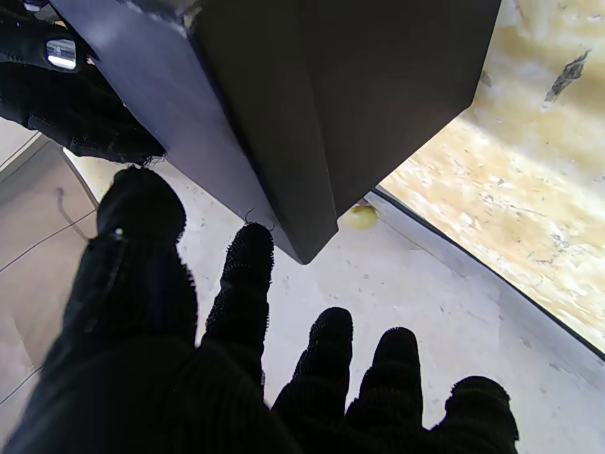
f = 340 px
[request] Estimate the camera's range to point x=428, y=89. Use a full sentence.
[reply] From the viewpoint of this photo, point x=428, y=89 is 18.2 cm away.
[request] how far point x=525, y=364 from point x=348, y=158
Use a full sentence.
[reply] Point x=348, y=158 lies at a distance from point x=525, y=364 of about 34.1 cm.
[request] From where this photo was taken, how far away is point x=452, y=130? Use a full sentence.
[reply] In this image, the depth of point x=452, y=130 is roughly 27.3 cm.
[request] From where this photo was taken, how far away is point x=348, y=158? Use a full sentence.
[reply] Point x=348, y=158 appears at a camera distance of 16.9 cm.
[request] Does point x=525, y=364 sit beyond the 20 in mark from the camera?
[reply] nope
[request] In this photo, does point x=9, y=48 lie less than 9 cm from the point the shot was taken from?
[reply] nope
